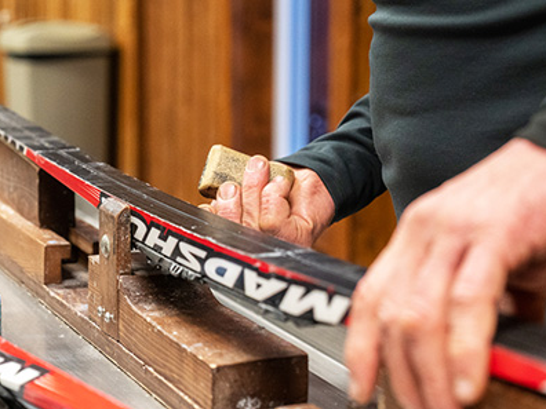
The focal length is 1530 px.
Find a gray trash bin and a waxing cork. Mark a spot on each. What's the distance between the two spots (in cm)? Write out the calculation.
Gray trash bin: pixel (59, 80), depth ≈ 427.7 cm
Waxing cork: pixel (230, 170), depth ≈ 151.4 cm
Gap across the image ≈ 74.1 cm
Depth gap = 427.7 - 151.4 = 276.3 cm
Distance = √(gap across the image² + depth gap²) = √(74.1² + 276.3²) = 286.1 cm
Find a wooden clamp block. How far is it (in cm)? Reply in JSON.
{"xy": [208, 347], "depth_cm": 126.1}
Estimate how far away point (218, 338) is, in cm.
128.1
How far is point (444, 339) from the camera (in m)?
1.002
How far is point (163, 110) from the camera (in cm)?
406.3
